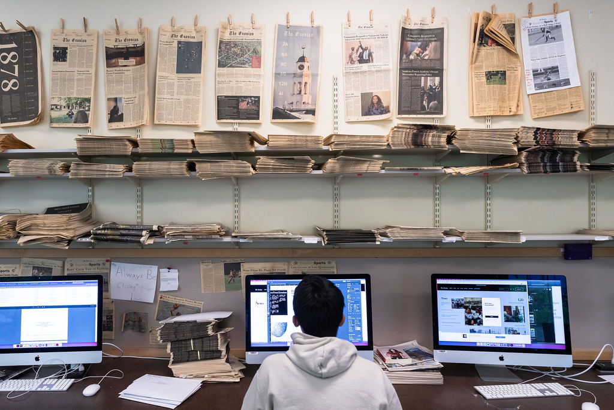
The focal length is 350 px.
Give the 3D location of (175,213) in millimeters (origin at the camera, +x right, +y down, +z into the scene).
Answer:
(-739, 47, 1979)

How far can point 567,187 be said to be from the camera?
1949mm

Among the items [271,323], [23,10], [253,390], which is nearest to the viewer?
[253,390]

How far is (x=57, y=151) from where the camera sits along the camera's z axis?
177cm

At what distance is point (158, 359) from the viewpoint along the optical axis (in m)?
1.89

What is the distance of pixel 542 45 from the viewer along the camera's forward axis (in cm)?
193

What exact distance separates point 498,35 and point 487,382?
5.83ft

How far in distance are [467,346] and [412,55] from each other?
1521 millimetres

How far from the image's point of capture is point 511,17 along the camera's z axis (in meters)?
1.93

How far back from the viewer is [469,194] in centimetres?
196

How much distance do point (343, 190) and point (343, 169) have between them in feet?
0.89

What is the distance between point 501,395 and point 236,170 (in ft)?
5.05

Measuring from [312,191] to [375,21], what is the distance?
3.29 feet

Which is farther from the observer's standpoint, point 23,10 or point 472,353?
point 23,10

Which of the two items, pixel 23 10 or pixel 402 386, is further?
pixel 23 10

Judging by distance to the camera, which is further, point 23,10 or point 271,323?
point 23,10

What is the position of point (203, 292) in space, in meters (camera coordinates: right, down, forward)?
(-0.57, 0.48, 1.95)

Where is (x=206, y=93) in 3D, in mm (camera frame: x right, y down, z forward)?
(-559, -621, 1962)

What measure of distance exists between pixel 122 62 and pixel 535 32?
7.51 feet

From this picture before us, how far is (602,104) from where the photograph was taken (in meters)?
1.93

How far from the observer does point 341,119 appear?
1.95 m

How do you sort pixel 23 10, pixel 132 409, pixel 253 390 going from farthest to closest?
pixel 23 10 > pixel 132 409 > pixel 253 390

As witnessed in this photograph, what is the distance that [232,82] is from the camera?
6.40ft
